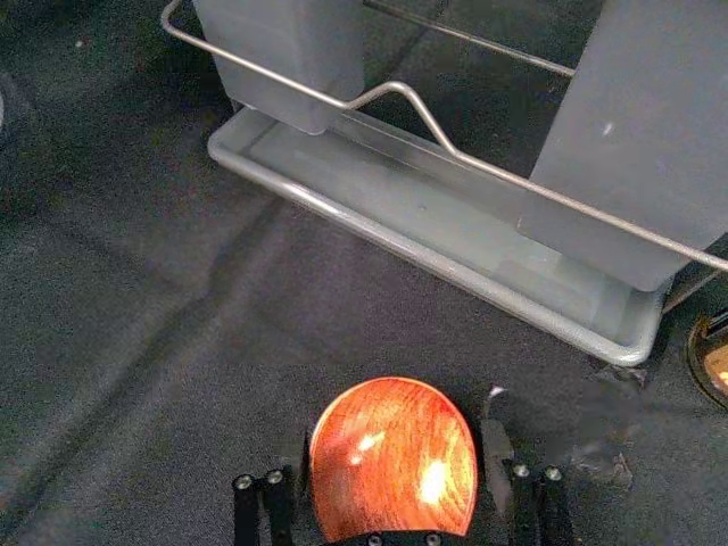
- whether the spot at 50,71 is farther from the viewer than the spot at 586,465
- yep
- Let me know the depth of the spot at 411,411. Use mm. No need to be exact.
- roughly 178 mm
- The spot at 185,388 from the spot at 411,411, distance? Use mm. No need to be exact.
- roughly 100 mm
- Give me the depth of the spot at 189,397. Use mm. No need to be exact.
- roughly 197 mm
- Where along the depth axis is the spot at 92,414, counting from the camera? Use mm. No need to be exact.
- roughly 193 mm
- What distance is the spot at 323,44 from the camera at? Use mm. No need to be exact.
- roughly 174 mm
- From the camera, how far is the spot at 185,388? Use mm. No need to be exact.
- roughly 198 mm
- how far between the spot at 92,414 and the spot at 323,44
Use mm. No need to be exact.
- roughly 184 mm
